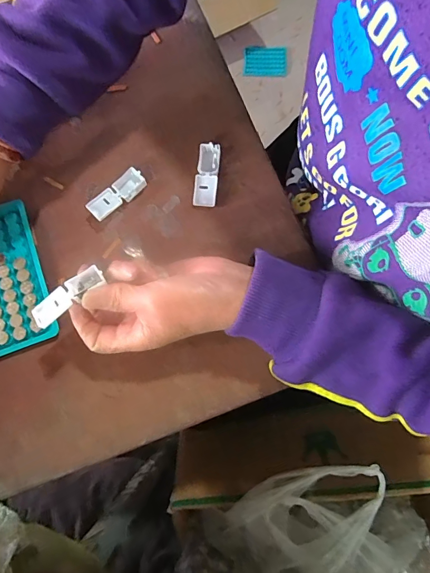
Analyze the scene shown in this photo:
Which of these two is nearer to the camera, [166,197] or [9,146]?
[9,146]

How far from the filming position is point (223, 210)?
344 mm

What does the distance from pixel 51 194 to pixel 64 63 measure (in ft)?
0.40

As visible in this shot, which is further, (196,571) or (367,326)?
(196,571)

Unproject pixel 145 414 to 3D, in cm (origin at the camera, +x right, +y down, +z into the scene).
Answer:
(-5.7, 10.5, 31.7)

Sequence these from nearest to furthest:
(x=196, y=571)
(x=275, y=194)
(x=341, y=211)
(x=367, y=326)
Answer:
(x=367, y=326) < (x=341, y=211) < (x=275, y=194) < (x=196, y=571)

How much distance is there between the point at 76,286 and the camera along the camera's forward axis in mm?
279

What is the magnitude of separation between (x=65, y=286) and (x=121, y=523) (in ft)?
1.42

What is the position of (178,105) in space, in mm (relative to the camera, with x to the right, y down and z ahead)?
(-35, -173, 369)

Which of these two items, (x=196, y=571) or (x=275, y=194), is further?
(x=196, y=571)

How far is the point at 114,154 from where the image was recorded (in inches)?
14.20

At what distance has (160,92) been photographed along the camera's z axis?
373 mm

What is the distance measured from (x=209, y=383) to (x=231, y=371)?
21mm

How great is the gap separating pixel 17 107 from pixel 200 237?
16.5 cm

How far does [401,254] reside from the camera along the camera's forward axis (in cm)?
23.5

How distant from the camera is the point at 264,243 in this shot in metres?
0.33

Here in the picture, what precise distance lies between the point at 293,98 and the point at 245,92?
143 mm

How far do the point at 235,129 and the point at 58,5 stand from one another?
0.541 feet

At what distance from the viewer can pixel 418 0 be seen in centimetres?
17.6

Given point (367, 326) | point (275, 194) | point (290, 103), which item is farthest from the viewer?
point (290, 103)

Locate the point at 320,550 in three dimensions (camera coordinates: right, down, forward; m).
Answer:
(0.124, 0.312, 0.455)

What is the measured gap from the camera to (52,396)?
0.33m

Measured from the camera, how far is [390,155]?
0.22 metres
